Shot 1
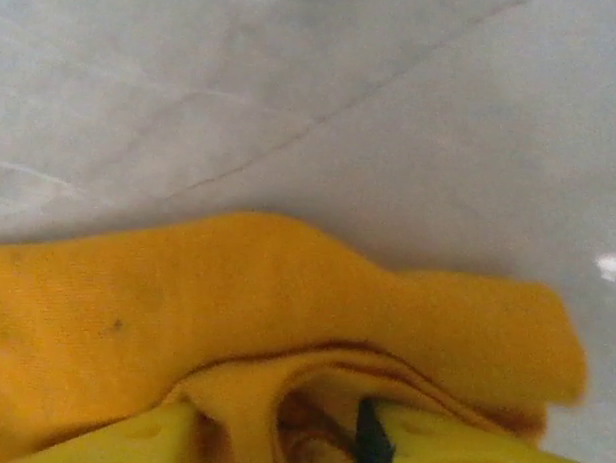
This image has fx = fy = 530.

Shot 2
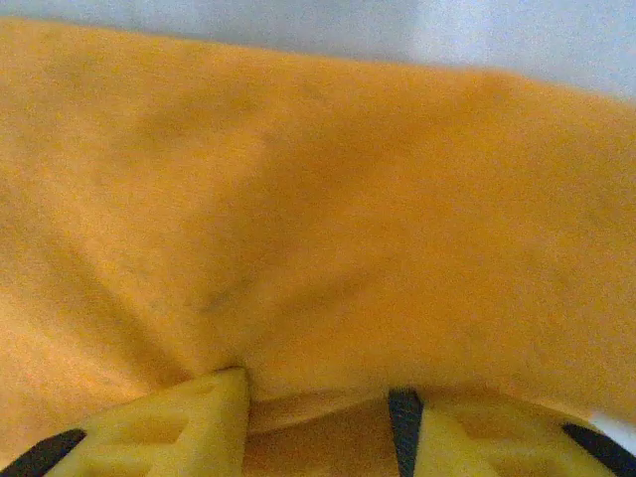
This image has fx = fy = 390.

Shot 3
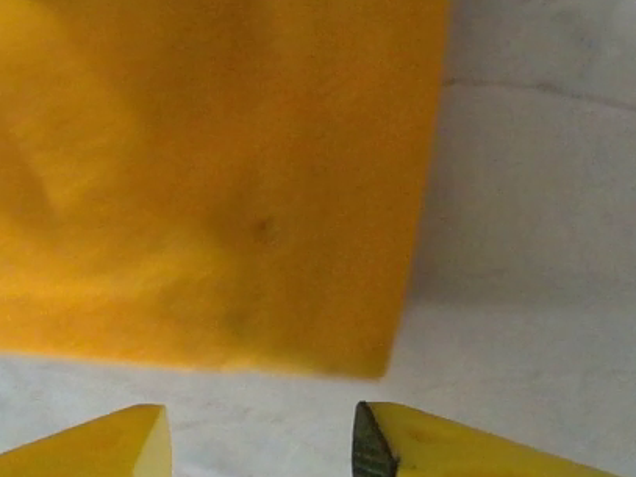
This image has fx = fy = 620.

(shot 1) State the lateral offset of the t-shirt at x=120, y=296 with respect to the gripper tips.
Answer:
1.1 inches left
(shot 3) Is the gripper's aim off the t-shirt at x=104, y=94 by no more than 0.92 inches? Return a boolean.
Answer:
false
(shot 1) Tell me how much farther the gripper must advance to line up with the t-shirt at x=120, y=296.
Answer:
~0.3 inches
